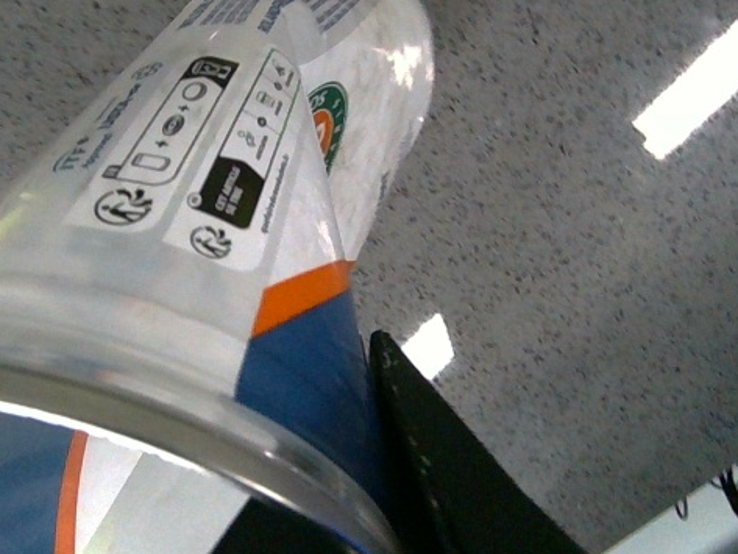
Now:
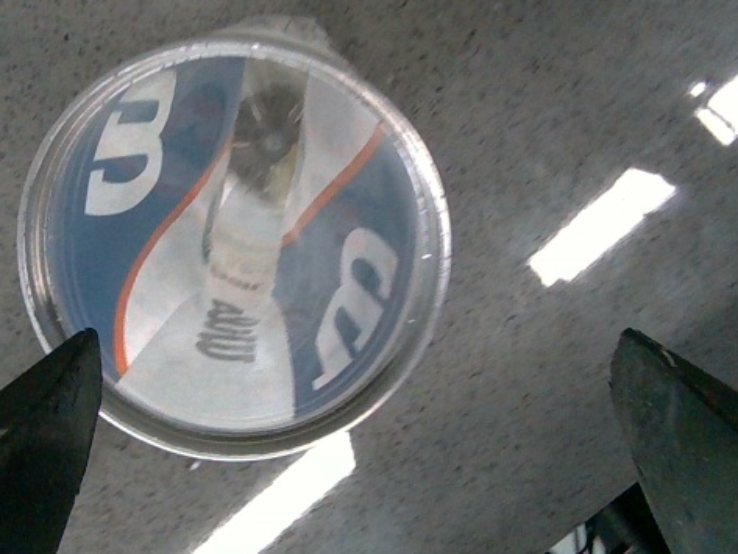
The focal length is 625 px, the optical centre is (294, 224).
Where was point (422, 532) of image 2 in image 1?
[561, 467]
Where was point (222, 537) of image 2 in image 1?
hidden
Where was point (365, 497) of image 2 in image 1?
[494, 434]
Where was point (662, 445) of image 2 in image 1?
on the gripper
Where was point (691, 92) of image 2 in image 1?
out of view
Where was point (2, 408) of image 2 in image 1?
on the gripper
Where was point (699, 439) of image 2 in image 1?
on the gripper
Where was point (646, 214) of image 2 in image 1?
out of view
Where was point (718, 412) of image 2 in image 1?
on the gripper
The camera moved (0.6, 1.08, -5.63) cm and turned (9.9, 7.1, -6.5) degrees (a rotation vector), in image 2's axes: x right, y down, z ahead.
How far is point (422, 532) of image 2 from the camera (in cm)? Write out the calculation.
In image 1: (561, 467)
Lens distortion: small
Without the rotation = (561, 467) rotated by (-9.9, -7.1, 6.5) degrees = (457, 614)
Parallax in y = 614 - 532 = 82 px
Pixels from centre = 614 - 224 = 390 px
Depth = (focal length * move down - pixels from centre * move ahead) / parallax = (625 * 1.08 - 390 * (-5.63)) / 82 = (675 - (-2195.7)) / 82 = 2870.7 / 82 = 35.0 cm
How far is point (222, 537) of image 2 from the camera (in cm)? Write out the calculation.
In image 1: hidden, so can't triangulate
Depth by eye: about 35.6 cm
